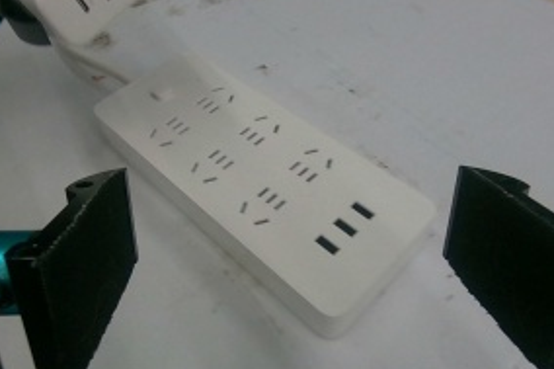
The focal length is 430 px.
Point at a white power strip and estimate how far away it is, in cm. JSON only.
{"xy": [311, 215], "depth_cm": 22.0}
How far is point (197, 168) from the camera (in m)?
0.245
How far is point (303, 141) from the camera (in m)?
0.250
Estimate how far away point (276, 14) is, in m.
0.383
